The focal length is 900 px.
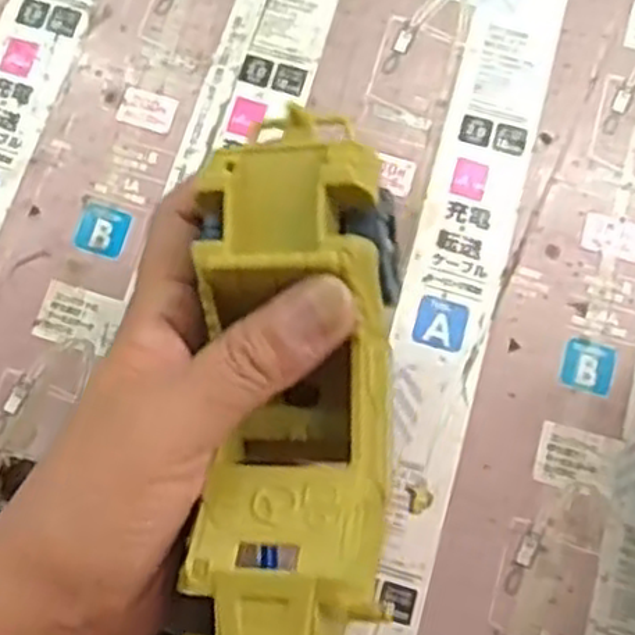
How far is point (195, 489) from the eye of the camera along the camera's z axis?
25.3cm

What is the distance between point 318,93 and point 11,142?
13.0 centimetres

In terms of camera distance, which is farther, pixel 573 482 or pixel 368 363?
pixel 573 482

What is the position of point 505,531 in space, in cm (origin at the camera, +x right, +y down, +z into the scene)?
(6.9, 7.9, 34.1)

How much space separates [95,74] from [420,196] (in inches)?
5.79

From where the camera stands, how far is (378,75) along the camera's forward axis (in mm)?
380

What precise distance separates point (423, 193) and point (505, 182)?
3.4 cm

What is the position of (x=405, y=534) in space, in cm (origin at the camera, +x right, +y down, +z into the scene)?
(3.2, 8.0, 33.9)

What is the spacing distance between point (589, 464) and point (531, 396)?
33 millimetres

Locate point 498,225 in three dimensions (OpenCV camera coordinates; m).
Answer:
(0.073, -0.038, 0.368)

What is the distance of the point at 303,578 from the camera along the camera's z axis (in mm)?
238

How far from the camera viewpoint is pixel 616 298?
36.6 centimetres

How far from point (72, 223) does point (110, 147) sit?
3.6 cm

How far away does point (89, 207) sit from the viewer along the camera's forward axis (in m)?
0.360

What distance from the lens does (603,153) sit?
380 mm

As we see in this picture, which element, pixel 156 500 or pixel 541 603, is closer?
pixel 156 500

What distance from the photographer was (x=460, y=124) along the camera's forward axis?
37.8cm

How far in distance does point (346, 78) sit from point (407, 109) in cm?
2.9

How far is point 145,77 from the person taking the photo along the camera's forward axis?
14.69 inches

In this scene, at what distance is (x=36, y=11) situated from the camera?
38.2cm
